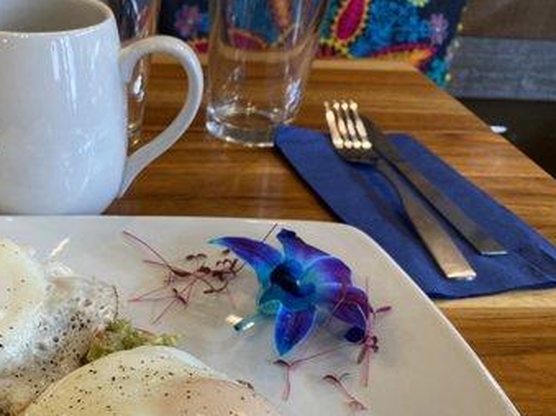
Compare the depth of the silver fork at pixel (410, 203) and the pink microgreen sprig at pixel (187, 275); which is closer to the camera? Answer: the pink microgreen sprig
